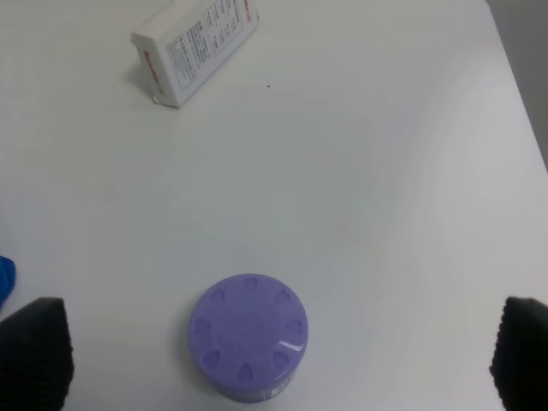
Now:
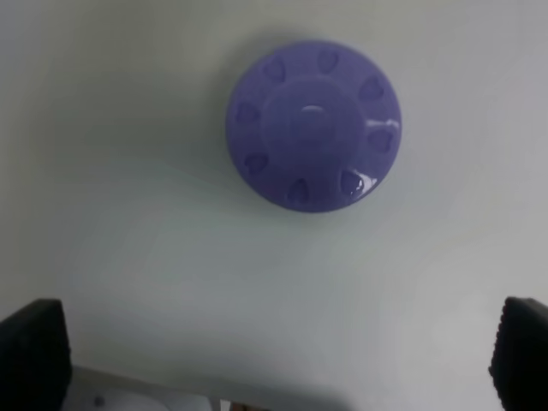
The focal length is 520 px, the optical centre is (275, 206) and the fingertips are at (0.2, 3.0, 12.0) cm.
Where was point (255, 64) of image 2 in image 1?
[204, 294]
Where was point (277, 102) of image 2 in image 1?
[222, 313]
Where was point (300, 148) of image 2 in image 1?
[241, 340]
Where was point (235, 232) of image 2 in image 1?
out of view
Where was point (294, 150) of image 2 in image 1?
[237, 343]
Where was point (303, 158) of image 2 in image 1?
[244, 347]
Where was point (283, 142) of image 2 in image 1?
[229, 339]
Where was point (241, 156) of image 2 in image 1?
[200, 357]
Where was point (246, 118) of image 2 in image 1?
[201, 329]
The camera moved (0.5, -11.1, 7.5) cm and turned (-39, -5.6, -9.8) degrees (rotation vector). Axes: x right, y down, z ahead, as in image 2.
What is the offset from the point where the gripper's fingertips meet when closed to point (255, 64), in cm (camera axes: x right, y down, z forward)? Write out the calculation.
In image 1: (204, 294)
Lens distortion: small
With the camera's turn undone = (204, 294) rotated by (39, 5.6, 9.8) degrees = (269, -96)
Disparity in y = -96 − 64 = -160 px
Pixels from centre = -96 − 206 = -302 px
Depth = (focal length × move down − pixels from centre × move ahead) / disparity = (520 × (-11.1) − (-302) × 7.5) / (-160) = (-5772 − (-2265)) / (-160) = -3507 / (-160) = 21.9 cm
Right of the camera = (x − centre x) × depth / focal length = (255 − 275) × 21.9 / 520 = -0.8 cm
Down from the camera = (y − centre y) × depth / focal length = (64 − 206) × 21.9 / 520 = -6.0 cm
Offset = (right, down, depth) − fingertips = (-0.8, -6.0, 21.9) − (0.2, 3.0, 12.0) = (-1.0, -9.0, 9.9) cm
If I closed now, would that point be between the fingertips? no
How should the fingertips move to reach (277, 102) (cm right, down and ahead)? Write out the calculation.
In image 1: (222, 313)
Lens distortion: small
With the camera's turn undone = (222, 313) rotated by (39, 5.6, 9.8) degrees = (286, -69)
Disparity in y = -69 − 102 = -171 px
Pixels from centre = -69 − 206 = -275 px
Depth = (focal length × move down − pixels from centre × move ahead) / disparity = (520 × (-11.1) − (-275) × 7.5) / (-171) = (-5772 − (-2062.5)) / (-171) = -3709.5 / (-171) = 21.7 cm
Right of the camera = (x − centre x) × depth / focal length = (277 − 275) × 21.7 / 520 = 0.1 cm
Down from the camera = (y − centre y) × depth / focal length = (102 − 206) × 21.7 / 520 = -4.3 cm
Offset = (right, down, depth) − fingertips = (0.1, -4.3, 21.7) − (0.2, 3.0, 12.0) = (-0.1, -7.3, 9.7) cm
If I closed now, would that point be between the fingertips? no
